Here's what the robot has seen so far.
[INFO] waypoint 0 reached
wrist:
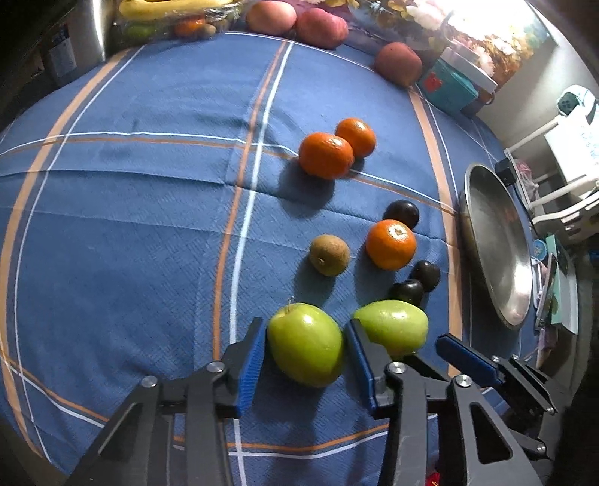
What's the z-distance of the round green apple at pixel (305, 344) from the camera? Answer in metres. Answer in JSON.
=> {"estimate_m": 0.105}
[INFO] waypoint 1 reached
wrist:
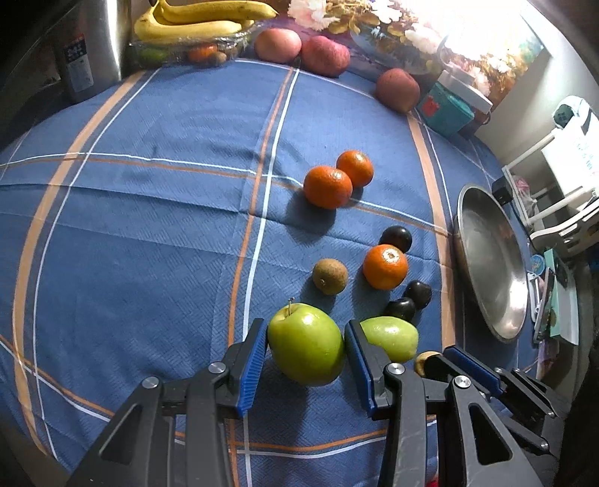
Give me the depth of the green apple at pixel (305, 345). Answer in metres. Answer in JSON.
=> {"estimate_m": 0.106}
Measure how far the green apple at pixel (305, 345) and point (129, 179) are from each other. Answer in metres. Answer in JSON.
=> {"estimate_m": 0.196}
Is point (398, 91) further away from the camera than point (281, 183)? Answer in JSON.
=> {"estimate": true}
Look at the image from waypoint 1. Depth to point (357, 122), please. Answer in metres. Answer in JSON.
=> {"estimate_m": 0.252}
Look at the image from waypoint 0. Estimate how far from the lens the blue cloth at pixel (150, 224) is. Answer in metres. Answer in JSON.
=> {"estimate_m": 0.123}
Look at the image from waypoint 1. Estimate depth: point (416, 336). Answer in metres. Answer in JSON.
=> {"estimate_m": 0.154}
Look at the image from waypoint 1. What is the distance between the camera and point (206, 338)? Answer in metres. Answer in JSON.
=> {"estimate_m": 0.139}
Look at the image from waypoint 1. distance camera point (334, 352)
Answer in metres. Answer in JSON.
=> {"estimate_m": 0.109}
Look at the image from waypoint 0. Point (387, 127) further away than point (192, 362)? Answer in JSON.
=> {"estimate": true}
